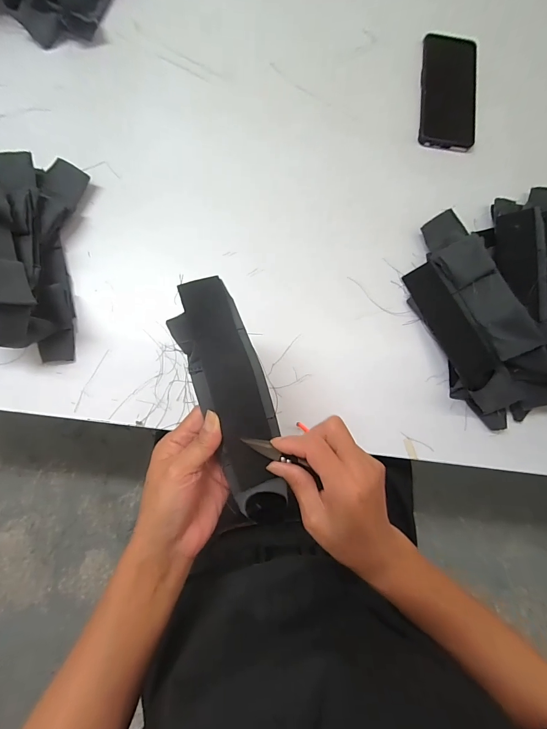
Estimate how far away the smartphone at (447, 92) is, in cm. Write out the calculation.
Edges: (450, 36), (446, 150)
Actual size across the view ~ 15.9 cm
Apparent size = sqrt((450 - 446)**2 + (150 - 36)**2) = 114 px
Focal length ~ 340 px
Depth = focal length * actual size / apparent size = 340 * 15.9 / 114 = 47.4 cm
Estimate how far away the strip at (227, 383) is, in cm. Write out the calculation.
Edges: (186, 282), (277, 517)
Actual size across the view ~ 20.6 cm
Apparent size = sqrt((277 - 186)**2 + (517 - 282)**2) = 252 px
Depth = focal length * actual size / apparent size = 340 * 20.6 / 252 = 27.8 cm
